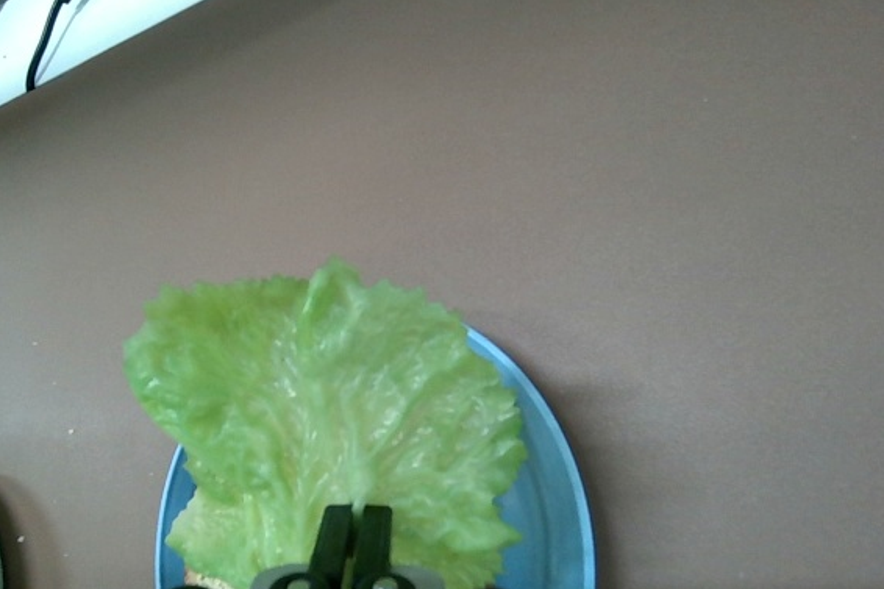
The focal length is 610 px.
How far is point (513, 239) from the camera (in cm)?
26.3
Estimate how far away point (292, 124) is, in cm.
34.5
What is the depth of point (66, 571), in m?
0.344
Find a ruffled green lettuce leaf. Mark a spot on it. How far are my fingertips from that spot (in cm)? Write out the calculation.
Where the fingertips would meet: at (361, 545), depth ≈ 16.4 cm
Ruffled green lettuce leaf: at (327, 408), depth ≈ 15.3 cm
Ahead = object depth − fingertip depth = 15.3 − 16.4 = -1.1 cm
Right of the fingertips ≈ -0.8 cm
Down from the fingertips ≈ -3.9 cm
Distance = √(ahead² + right² + down²) = √((-1.1)² + (-0.8)² + (-3.9)²) = 4.1 cm
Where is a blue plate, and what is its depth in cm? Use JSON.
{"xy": [553, 494], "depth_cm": 20.9}
